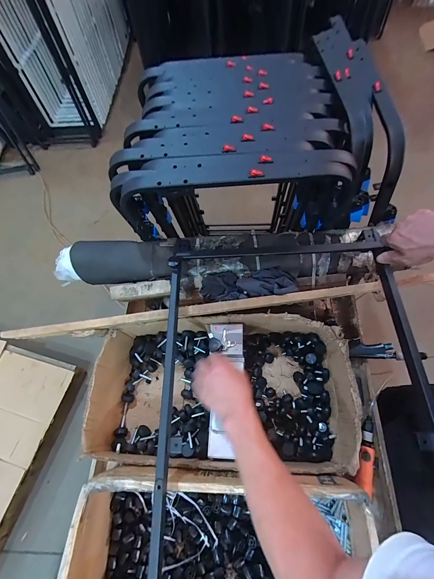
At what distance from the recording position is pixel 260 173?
48.1 centimetres

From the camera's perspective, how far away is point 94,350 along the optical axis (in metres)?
1.508

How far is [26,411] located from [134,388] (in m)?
1.000

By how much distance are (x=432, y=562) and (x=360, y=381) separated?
54.6 centimetres

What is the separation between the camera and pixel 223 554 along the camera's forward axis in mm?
496

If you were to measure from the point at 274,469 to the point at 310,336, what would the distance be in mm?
381

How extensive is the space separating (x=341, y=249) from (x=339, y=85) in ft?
1.317

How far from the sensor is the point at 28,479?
3.823ft

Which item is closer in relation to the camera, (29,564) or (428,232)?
(428,232)

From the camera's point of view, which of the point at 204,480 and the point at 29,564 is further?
the point at 29,564

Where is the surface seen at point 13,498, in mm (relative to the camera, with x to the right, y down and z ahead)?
(-908, 943, 1102)

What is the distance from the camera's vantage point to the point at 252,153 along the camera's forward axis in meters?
0.523

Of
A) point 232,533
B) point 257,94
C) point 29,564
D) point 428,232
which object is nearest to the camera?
point 428,232

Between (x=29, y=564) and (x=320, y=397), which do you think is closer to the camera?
(x=320, y=397)

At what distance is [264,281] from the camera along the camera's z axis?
0.607 m

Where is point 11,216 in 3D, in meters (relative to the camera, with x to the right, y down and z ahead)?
(-1.684, -0.584, 2.187)

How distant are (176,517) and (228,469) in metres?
0.176

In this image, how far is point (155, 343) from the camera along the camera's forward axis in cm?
71.2

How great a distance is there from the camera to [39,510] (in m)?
1.155

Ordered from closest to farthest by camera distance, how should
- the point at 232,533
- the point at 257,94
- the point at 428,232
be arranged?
the point at 428,232, the point at 232,533, the point at 257,94

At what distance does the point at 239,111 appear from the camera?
1.969 ft

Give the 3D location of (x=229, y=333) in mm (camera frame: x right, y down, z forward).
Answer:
(33, 113, 625)

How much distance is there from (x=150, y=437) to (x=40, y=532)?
111.7 cm
